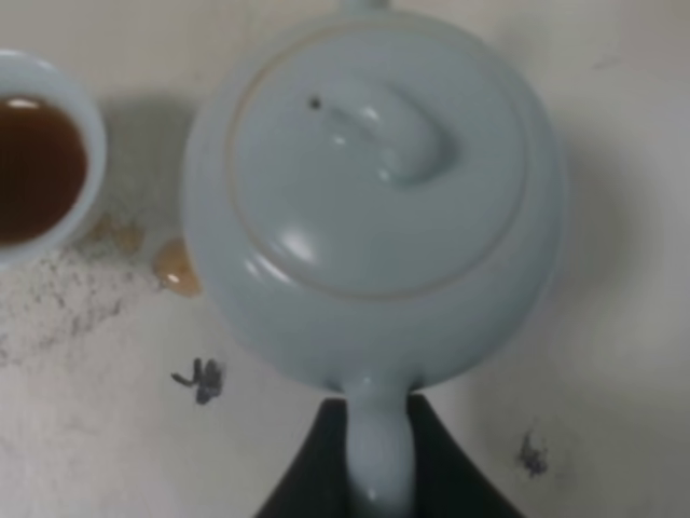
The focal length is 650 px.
[request] Give the depth of the loop handle at (381, 454) relative to the camera. Answer in cm. Number only.
[reply] 9.2
[request] Depth to the tea drop at (176, 268), please. Answer in cm. Number only.
[reply] 20.2
[request] what depth is the spot at pixel (569, 277) at
Answer in cm. Number only.
[reply] 20.1
[request] Please report the distance between the lens and the spot at pixel (409, 484). Answer in cm. Number only.
[reply] 9.0
[request] Compare the depth of the spot at pixel (160, 433) and the spot at pixel (94, 425); which is closer to the camera?
[reply] spot at pixel (160, 433)
[request] i need the depth for the spot at pixel (474, 428)
Answer in cm. Number only.
[reply] 19.2
